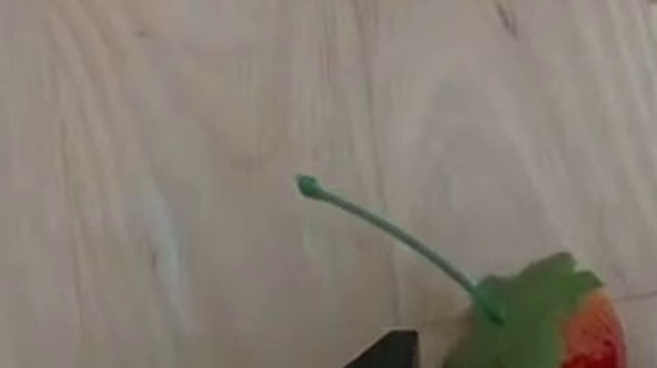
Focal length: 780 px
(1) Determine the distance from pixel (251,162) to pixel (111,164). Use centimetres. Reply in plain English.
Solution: I'd say 2.0 cm.
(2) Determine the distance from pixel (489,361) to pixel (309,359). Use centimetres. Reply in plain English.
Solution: I'd say 2.6 cm.
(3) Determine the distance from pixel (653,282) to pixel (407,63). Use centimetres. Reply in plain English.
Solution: I'd say 5.0 cm.
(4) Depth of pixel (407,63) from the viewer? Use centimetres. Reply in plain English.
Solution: Maybe 12.1 cm.
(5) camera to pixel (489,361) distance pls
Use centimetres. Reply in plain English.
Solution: Roughly 10.6 cm from the viewpoint.
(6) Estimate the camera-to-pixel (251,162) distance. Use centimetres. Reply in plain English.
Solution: 12.0 cm from the camera.
